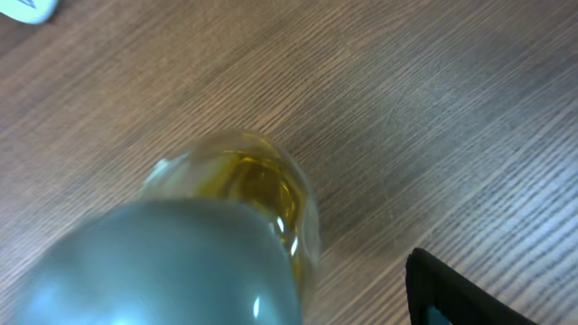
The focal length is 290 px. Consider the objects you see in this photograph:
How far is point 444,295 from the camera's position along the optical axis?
0.235ft

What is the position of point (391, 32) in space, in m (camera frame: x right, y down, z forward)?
(0.071, -0.092, 0.204)

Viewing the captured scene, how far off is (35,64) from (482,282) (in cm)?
33.4

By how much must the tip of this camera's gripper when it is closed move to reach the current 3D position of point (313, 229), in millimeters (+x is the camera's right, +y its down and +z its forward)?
(16, 9, 95)

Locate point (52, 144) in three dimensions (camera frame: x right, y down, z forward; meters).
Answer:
(-0.157, -0.012, 0.192)

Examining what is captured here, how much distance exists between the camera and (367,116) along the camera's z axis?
19.9cm

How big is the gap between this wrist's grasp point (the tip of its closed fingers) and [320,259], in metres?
0.101

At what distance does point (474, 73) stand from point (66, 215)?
0.957 ft

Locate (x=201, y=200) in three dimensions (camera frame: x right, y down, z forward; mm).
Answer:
(-53, 23, 178)

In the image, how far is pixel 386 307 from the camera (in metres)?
0.189

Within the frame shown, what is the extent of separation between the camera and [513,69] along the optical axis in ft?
0.673

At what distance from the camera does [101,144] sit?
0.193 meters

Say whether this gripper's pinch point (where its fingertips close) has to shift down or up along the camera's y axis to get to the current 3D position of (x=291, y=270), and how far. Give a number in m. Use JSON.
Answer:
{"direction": "down", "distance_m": 0.032}

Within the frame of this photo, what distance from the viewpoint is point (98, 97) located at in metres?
0.196

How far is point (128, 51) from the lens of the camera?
0.654 feet

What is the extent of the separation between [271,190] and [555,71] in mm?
218

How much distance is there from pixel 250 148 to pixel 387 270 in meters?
0.120

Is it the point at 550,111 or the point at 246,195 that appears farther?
the point at 550,111

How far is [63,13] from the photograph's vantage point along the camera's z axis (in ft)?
0.658

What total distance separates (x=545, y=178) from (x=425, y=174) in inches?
3.34

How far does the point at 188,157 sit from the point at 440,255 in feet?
0.585

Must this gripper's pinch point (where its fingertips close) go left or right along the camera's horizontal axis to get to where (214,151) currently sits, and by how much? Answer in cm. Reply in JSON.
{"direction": "left", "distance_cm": 4.8}

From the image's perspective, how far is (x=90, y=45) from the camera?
0.653 ft
